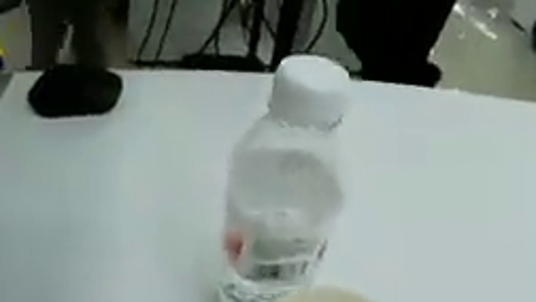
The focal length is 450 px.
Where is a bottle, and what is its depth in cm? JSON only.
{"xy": [286, 196], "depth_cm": 20.6}
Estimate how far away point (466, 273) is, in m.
0.363
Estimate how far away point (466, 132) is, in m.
0.531
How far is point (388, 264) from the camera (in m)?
0.353
